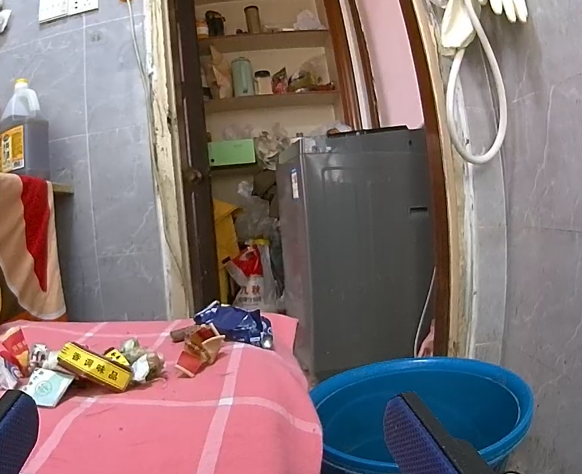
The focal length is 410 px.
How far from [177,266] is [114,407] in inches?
26.48

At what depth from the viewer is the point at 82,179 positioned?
2.831 ft

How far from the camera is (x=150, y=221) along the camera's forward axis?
0.89 meters

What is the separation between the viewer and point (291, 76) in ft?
7.24

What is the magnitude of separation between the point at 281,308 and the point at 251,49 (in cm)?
145.3

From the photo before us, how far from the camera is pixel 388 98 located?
1.82m

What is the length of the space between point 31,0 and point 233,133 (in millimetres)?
1411

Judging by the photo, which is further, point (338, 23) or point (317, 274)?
point (338, 23)

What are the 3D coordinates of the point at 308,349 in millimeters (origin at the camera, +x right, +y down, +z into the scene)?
(67, 380, 1376)

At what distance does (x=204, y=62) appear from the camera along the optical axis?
2.06 metres

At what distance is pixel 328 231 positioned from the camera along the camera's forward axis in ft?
4.27

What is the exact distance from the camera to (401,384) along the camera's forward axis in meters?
0.53

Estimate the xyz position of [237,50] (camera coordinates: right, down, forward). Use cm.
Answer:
(-26.2, -107.3, 218.1)

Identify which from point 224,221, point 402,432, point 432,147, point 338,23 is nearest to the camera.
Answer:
point 402,432

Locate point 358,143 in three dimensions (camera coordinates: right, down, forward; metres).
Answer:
(0.225, -0.302, 1.309)

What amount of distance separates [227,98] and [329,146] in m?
1.03

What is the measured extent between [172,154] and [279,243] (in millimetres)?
1027

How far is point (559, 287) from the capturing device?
0.74 metres

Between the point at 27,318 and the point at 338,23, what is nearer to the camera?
the point at 27,318

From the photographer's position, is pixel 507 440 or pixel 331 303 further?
pixel 331 303

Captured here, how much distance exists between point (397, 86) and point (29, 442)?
182.2 centimetres

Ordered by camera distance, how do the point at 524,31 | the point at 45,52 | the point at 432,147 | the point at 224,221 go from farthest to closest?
the point at 224,221 → the point at 432,147 → the point at 45,52 → the point at 524,31

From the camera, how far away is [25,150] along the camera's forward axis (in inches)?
26.84
